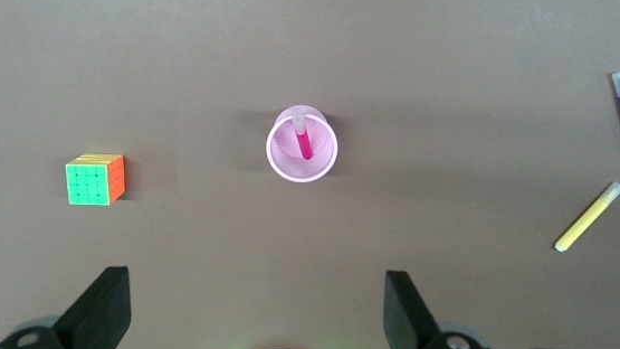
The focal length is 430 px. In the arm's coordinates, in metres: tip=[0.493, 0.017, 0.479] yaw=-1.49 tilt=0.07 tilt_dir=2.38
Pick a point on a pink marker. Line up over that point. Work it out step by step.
Pink marker: pixel (297, 118)
Going straight down, the gripper lands at: (295, 131)
Offset right in the image ≈ 0.005 m
Offset up in the image ≈ 0.026 m
Image right, in the arm's axes = (cos(yaw), sin(yaw)) = (cos(-1.49), sin(-1.49)) = (0.081, -0.997)
Image up, in the arm's axes = (-sin(yaw), cos(yaw)) = (0.997, 0.081)
Move = offset right × image right + offset up × image up = 0.005 × (0.081, -0.997) + 0.026 × (0.997, 0.081) = (0.026, -0.003) m
Target = tip + move = (0.493, 0.017) + (0.026, -0.003) = (0.519, 0.014) m
Distance to move = √(0.026² + (-0.003)²) = 0.026 m
Lined up before moving (within 0.02 m)? 0.026 ≥ 0.02, so no
